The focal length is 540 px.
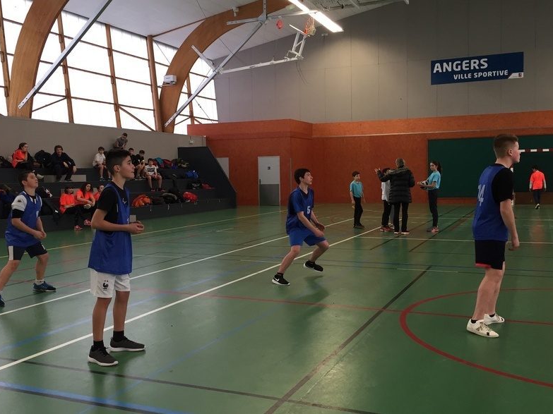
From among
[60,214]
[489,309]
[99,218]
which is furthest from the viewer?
[60,214]

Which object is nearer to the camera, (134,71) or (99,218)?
(99,218)

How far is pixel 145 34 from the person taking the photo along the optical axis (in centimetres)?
2792

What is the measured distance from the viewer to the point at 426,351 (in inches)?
184

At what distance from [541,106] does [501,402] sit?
25401 mm

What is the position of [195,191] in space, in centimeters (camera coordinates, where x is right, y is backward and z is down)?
(-372, -2480, -72)

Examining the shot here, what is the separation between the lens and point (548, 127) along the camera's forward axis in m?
25.4

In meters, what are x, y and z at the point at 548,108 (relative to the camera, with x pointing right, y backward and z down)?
(12.77, -25.61, -4.61)

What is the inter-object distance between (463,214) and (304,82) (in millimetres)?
14077

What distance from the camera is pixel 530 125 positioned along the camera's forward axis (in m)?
25.6

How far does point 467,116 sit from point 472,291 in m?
21.5

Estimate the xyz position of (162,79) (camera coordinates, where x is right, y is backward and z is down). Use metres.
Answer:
(-6.21, -29.09, -6.93)

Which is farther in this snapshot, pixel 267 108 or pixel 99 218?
pixel 267 108

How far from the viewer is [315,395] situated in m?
3.79

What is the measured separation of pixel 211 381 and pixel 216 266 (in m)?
5.33

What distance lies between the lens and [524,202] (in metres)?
25.4

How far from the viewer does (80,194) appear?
1740 centimetres

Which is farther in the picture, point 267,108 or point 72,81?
point 267,108

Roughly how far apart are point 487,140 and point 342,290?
70.7 ft

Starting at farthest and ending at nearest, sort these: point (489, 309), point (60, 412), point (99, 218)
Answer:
point (489, 309), point (99, 218), point (60, 412)

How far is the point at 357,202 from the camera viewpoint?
15876 millimetres

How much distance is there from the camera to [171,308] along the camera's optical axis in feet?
21.0

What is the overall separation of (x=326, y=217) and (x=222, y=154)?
36.4ft
